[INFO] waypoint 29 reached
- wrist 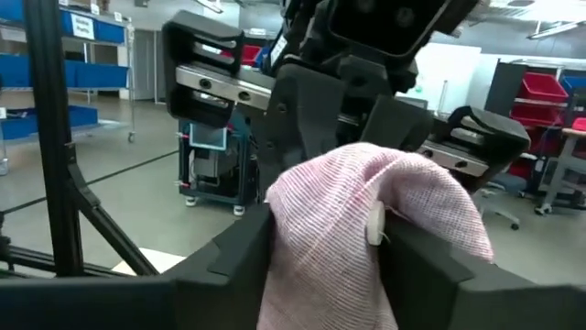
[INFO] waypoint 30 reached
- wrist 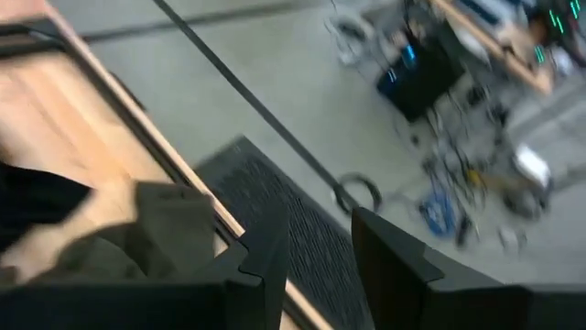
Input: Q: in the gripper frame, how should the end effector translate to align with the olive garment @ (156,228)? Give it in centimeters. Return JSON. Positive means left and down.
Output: {"left_cm": 21.8, "down_cm": 18.8}
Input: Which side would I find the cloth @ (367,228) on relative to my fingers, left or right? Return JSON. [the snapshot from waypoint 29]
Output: {"value": "right"}
